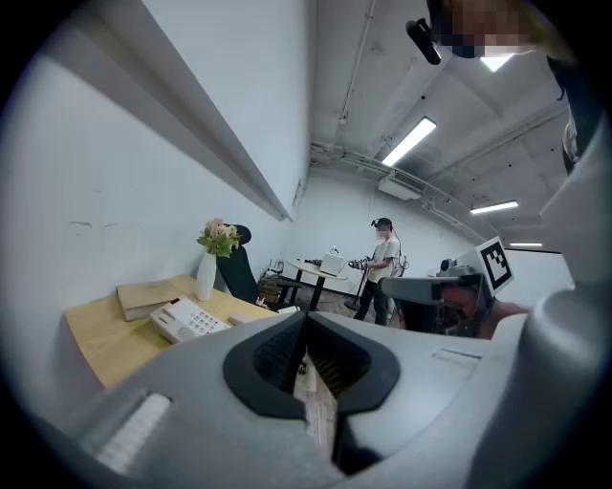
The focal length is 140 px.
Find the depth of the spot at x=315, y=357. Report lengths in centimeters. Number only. 9.1
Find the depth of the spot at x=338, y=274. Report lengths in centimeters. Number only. 194.9
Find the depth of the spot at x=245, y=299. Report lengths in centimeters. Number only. 96.3
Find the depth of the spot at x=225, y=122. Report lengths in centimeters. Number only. 44.8
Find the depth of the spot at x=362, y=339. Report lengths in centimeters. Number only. 6.4
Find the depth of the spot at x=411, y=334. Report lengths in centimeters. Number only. 6.2
